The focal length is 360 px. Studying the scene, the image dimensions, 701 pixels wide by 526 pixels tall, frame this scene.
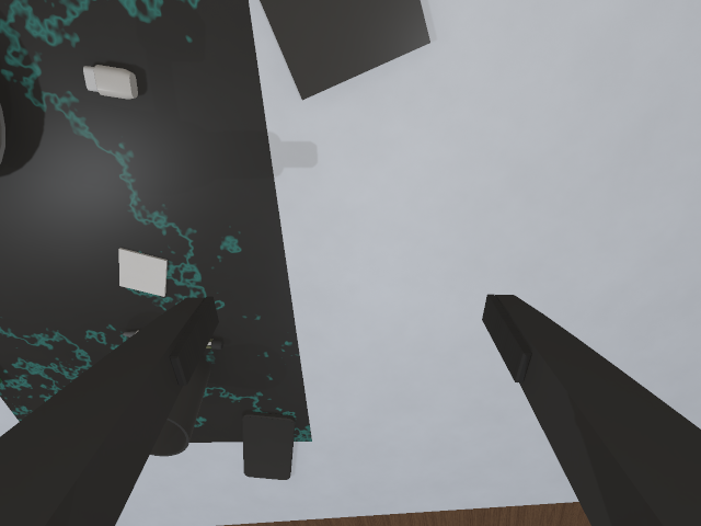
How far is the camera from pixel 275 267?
1.265 ft

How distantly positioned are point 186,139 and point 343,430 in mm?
427

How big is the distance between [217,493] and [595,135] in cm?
73.1

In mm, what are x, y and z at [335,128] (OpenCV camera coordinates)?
(-13, -117, 314)

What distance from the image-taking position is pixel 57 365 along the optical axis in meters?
0.464

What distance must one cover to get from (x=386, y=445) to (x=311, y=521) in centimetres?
181.7

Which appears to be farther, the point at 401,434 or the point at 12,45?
the point at 401,434

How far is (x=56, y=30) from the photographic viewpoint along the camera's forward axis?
281mm

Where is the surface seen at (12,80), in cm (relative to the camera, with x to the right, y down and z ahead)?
(-28.1, -15.2, 29.9)

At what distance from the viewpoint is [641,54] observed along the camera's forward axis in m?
0.283

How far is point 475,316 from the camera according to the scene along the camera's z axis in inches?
16.29

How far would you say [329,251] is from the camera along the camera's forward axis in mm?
375

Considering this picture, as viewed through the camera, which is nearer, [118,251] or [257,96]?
[257,96]

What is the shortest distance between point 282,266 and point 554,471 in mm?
540

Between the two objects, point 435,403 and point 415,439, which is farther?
point 415,439

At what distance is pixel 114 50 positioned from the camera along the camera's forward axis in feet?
0.942

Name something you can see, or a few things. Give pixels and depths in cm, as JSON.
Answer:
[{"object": "phone", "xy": [267, 445], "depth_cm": 52.8}, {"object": "plug", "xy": [111, 81], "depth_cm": 28.7}, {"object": "tile", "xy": [142, 272], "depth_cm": 38.8}]

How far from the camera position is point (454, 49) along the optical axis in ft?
0.929
